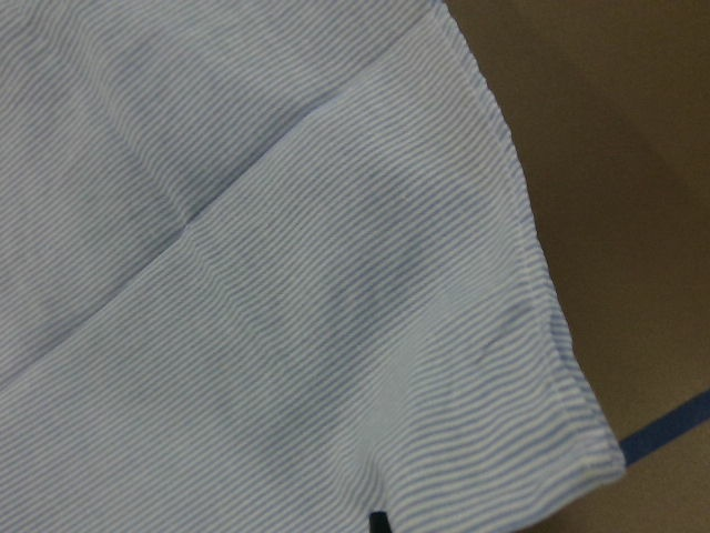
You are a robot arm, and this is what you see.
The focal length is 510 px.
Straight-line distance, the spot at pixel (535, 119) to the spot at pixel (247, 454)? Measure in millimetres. Roughly 168 millimetres
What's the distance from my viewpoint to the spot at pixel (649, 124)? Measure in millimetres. Roughly 189 millimetres
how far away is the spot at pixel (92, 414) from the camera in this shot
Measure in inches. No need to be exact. Roughly 8 inches
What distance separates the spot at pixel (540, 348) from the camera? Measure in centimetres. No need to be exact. Roughly 16 centimetres
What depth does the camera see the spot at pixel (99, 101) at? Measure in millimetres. Roughly 207 millimetres
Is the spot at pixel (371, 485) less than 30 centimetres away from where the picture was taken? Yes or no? Yes
